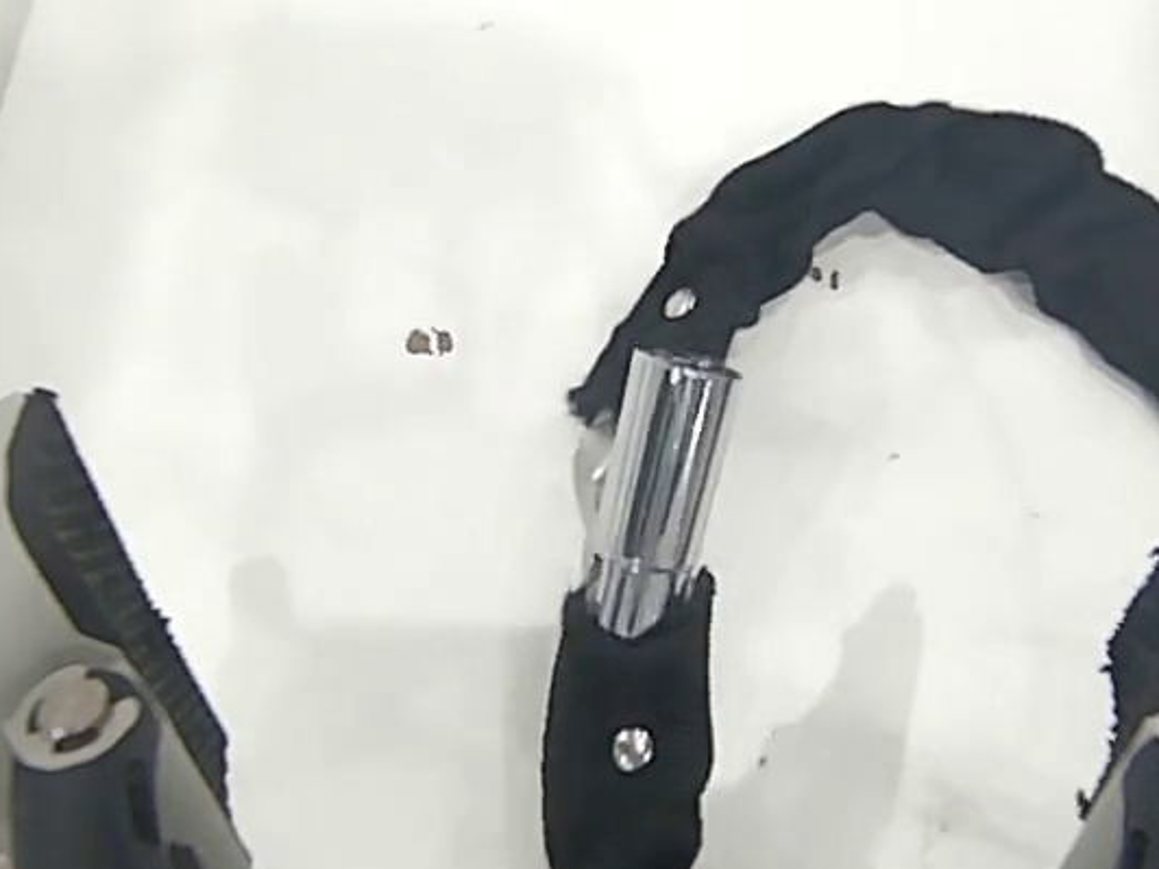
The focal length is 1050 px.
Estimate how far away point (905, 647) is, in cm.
20.0
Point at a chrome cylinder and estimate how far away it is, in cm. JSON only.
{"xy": [674, 401], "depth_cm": 16.7}
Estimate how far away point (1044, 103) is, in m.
0.23
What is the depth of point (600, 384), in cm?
20.2
